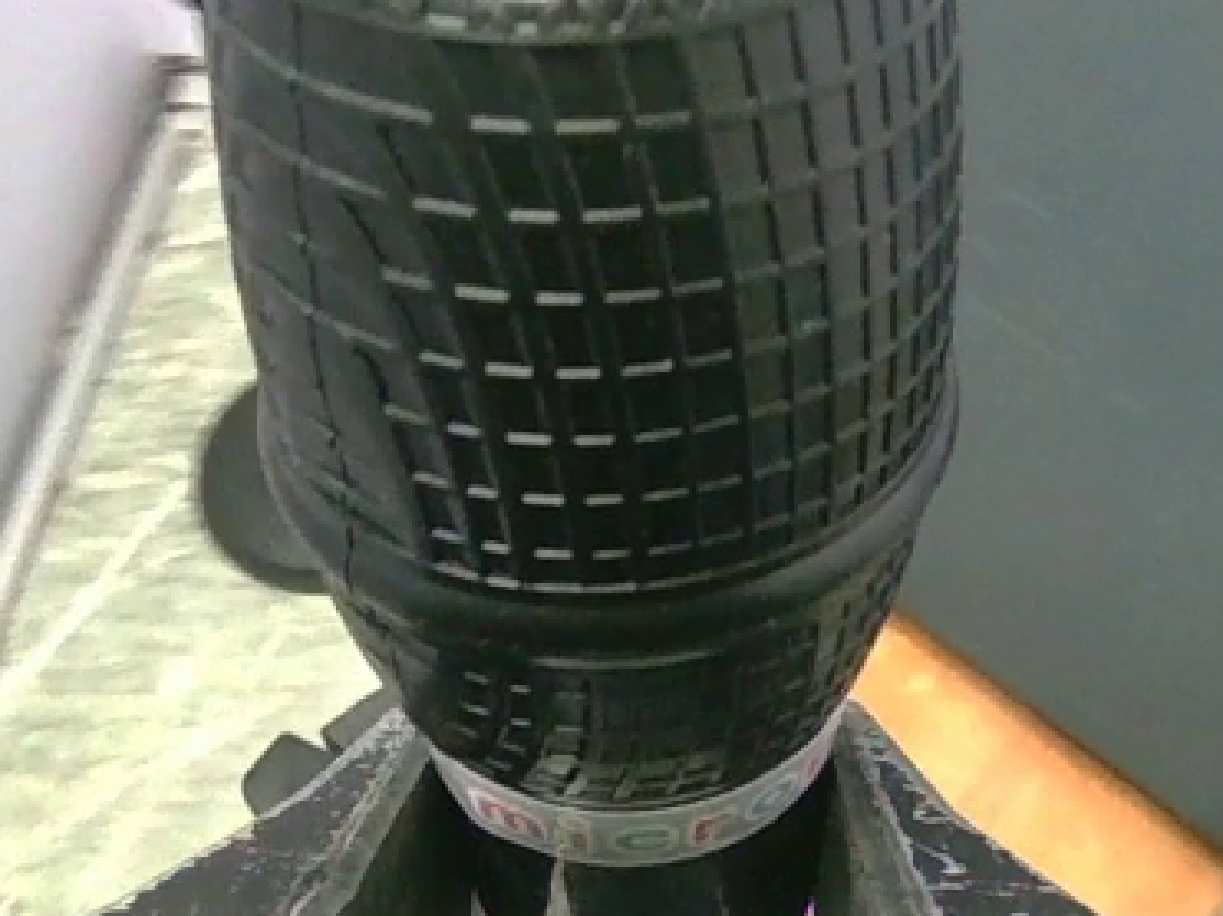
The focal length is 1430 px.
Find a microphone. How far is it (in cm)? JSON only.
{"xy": [588, 74], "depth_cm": 6.9}
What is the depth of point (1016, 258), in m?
0.468
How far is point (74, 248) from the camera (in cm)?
66.9
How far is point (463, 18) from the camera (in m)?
0.068
